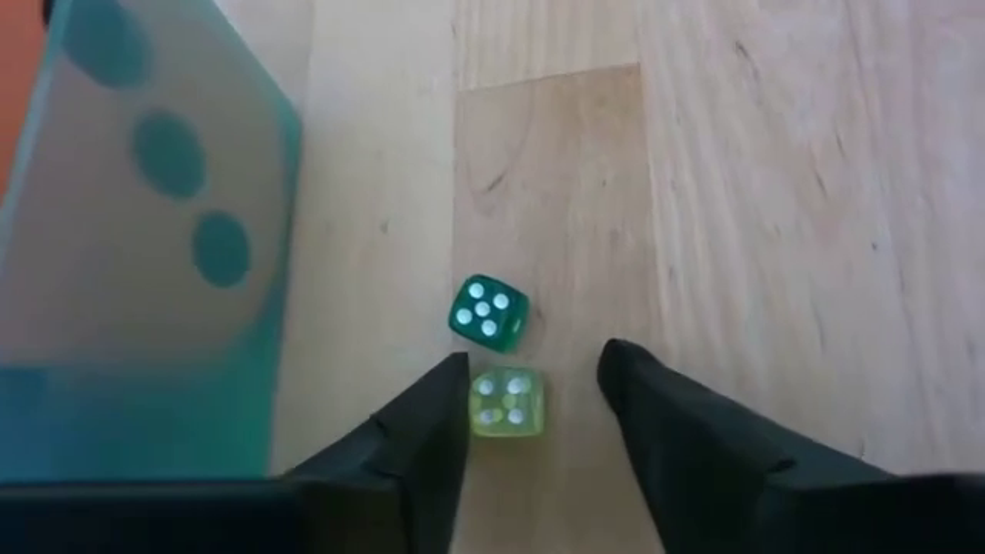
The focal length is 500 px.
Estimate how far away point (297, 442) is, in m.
0.127
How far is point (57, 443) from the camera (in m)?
0.075
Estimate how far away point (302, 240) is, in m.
0.136
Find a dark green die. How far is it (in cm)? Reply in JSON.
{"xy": [488, 313], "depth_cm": 11.1}
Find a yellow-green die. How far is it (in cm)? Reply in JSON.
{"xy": [507, 403], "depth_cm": 10.7}
